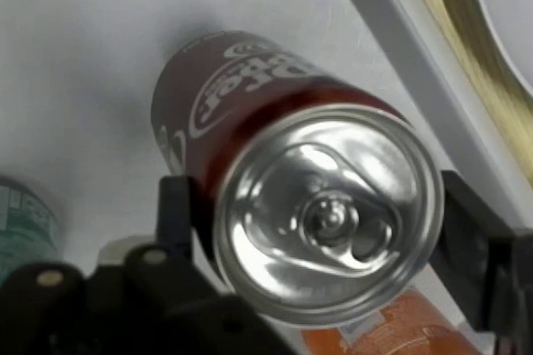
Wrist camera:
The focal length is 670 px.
the lid near (329, 203) breadth	2.1 inches
the orange can near (406, 331) observed depth	10.0 inches
the lid near (329, 203) to the orange can near (406, 331) straight line	5.2 inches
